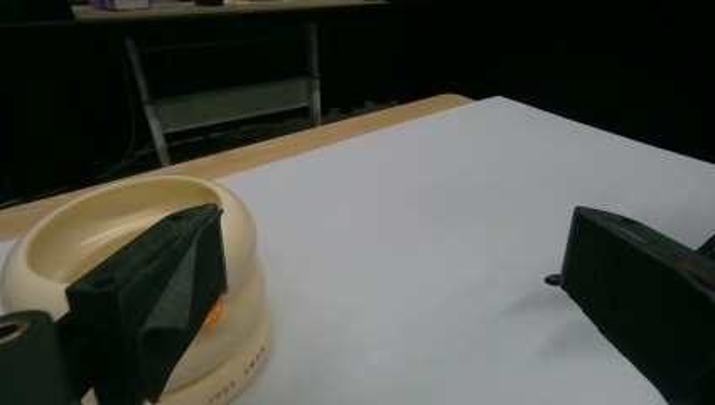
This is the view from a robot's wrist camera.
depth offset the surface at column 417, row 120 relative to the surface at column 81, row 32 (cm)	-29
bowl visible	1.
